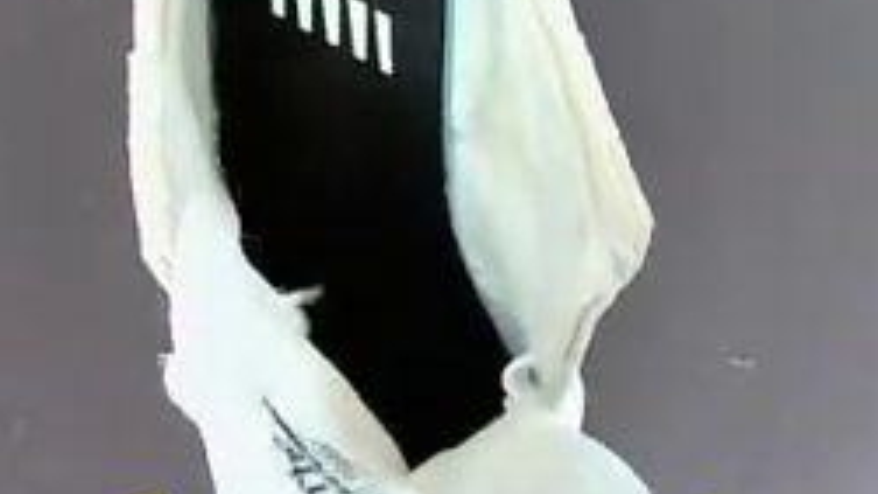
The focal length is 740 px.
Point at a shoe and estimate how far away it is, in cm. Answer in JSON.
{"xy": [393, 211], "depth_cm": 18.2}
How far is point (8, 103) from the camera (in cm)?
19.6
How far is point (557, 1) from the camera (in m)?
0.122
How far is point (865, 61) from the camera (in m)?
0.229
